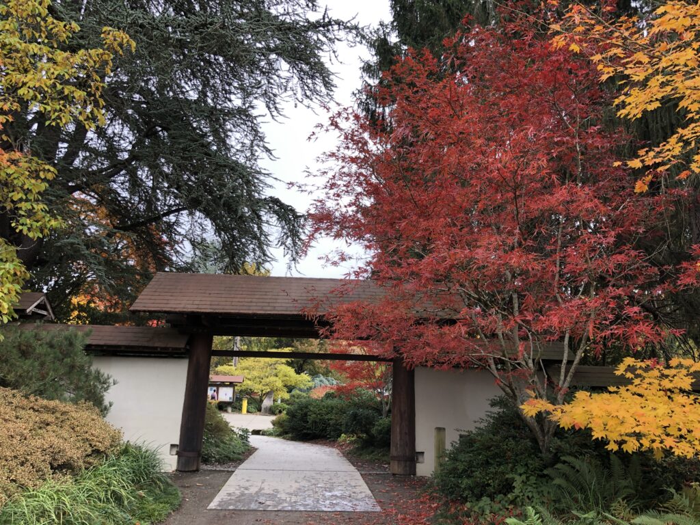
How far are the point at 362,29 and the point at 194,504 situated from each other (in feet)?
36.9

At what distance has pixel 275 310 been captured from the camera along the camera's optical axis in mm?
8992

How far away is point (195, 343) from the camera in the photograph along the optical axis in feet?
30.6

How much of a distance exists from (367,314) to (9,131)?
790cm

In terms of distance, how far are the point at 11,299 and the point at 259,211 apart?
7.06 metres

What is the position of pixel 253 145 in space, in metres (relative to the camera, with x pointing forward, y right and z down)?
(12.12, -2.39, -2.92)

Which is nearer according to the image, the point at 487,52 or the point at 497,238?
the point at 497,238

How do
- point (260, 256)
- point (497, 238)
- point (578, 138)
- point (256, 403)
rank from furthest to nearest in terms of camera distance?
point (256, 403) → point (260, 256) → point (578, 138) → point (497, 238)

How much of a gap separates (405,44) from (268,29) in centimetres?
342

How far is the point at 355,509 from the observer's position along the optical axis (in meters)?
6.68

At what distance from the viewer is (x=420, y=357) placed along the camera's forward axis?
678cm

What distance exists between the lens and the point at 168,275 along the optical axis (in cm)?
1030

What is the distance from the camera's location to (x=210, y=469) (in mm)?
9453

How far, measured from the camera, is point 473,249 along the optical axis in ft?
17.3

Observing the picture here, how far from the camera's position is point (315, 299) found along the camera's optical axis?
793 centimetres

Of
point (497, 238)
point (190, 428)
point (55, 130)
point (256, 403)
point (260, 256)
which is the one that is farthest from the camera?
point (256, 403)

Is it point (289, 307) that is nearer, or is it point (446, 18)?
point (289, 307)

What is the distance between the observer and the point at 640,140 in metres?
6.43

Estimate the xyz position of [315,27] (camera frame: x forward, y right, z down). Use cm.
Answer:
(1220, -87, -588)

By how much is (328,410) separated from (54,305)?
30.3 feet

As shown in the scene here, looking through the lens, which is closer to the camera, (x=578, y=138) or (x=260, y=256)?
(x=578, y=138)

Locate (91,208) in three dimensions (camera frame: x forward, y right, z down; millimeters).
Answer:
(12938, -6861, -1445)

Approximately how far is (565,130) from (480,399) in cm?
558
